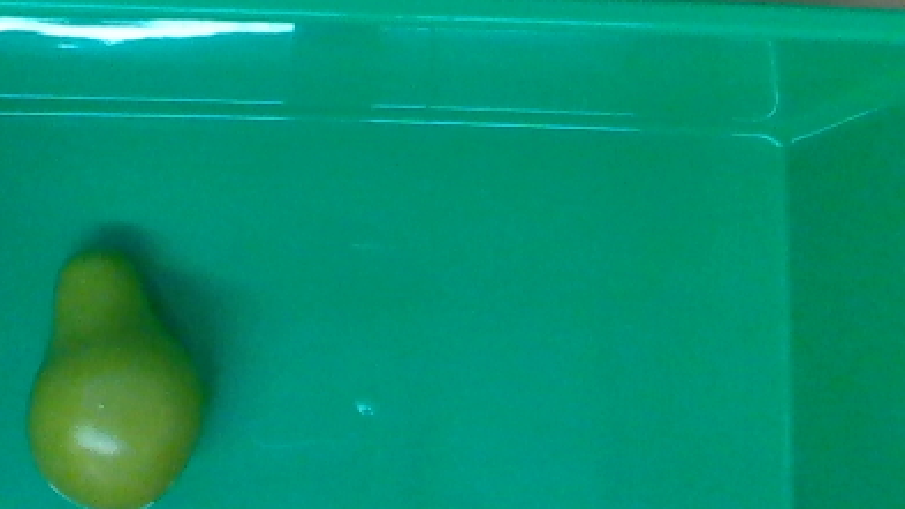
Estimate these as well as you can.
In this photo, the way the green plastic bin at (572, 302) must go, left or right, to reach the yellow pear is left.
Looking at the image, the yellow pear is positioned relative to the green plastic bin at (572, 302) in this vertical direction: down.
